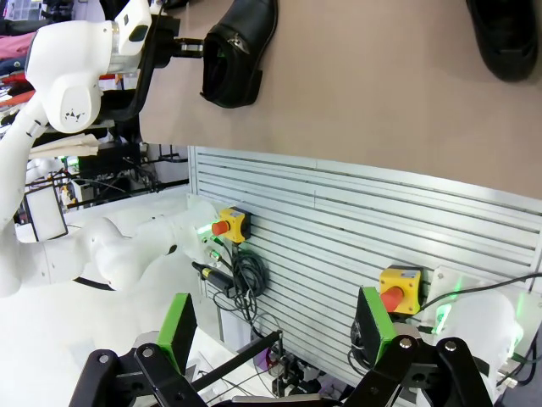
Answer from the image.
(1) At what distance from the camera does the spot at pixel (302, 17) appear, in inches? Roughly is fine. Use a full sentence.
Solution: The spot at pixel (302, 17) lies at roughly 17 inches from the camera.
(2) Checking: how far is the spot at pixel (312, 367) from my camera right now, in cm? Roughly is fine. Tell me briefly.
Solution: The depth of the spot at pixel (312, 367) is 83 centimeters.
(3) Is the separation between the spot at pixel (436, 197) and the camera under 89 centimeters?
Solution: Yes.
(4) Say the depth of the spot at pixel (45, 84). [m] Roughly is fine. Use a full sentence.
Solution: Along the camera's viewing axis, the spot at pixel (45, 84) is 0.32 meters out.
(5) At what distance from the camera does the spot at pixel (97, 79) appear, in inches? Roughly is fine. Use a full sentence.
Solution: The camera sees the spot at pixel (97, 79) at a depth of 15 inches.
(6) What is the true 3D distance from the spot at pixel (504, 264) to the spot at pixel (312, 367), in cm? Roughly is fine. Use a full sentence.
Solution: Measured in 3D, the distance from the spot at pixel (504, 264) to the spot at pixel (312, 367) is 62 centimeters.
